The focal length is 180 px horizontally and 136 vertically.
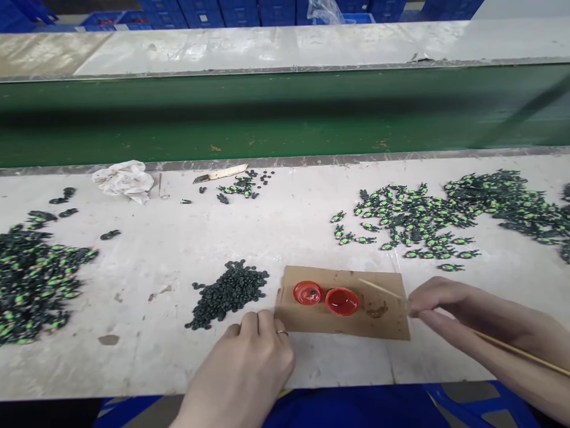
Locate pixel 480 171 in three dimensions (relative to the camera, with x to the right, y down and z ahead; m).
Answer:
(0.362, -0.104, 0.333)

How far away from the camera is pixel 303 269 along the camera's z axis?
10.37 inches

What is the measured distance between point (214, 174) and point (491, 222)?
1.574ft

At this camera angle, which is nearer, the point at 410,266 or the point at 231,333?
the point at 231,333

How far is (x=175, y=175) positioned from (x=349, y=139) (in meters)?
0.363

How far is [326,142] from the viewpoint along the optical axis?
389 millimetres

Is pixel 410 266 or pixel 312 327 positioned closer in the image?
pixel 312 327

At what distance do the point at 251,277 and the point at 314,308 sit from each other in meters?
0.099

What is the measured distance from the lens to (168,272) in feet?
0.887

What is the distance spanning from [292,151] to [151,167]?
279 millimetres

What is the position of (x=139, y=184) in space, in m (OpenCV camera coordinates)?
(-0.255, -0.067, 0.328)

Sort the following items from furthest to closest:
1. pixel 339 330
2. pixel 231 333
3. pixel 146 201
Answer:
pixel 146 201 > pixel 339 330 > pixel 231 333

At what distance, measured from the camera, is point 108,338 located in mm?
239

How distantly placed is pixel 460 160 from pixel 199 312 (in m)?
0.554

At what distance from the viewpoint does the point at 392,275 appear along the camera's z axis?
25.5 cm

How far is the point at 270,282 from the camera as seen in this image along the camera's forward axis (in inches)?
10.23

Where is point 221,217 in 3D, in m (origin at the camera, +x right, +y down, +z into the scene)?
(-0.105, 0.008, 0.308)

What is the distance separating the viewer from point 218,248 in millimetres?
286

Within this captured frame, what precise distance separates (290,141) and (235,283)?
1.191 feet

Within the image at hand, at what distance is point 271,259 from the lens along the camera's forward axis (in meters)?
0.274

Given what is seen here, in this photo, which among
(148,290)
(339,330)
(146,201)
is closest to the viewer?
(339,330)

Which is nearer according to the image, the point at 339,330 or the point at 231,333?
the point at 231,333

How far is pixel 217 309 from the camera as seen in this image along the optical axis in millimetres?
243
